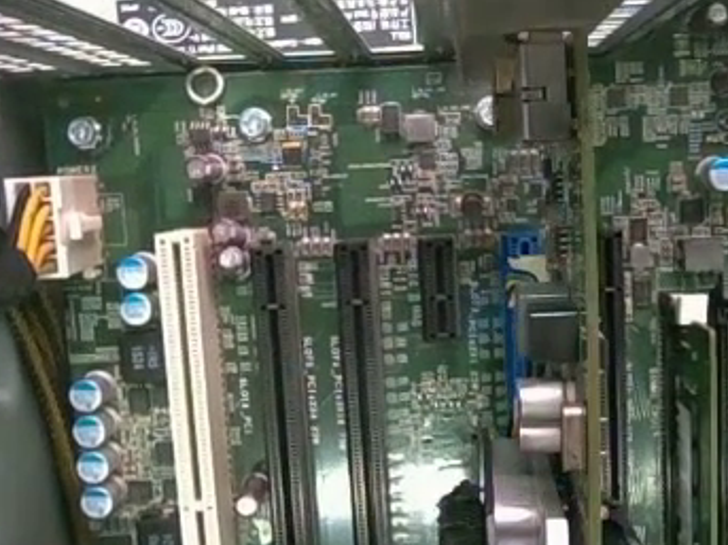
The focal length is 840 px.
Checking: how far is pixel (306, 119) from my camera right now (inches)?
8.2
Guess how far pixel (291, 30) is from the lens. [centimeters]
16.8
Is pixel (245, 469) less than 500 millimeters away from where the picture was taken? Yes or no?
Yes.
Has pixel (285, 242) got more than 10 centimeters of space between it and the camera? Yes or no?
Yes.
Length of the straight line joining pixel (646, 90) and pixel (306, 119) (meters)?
0.084
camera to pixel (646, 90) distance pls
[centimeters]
19.9
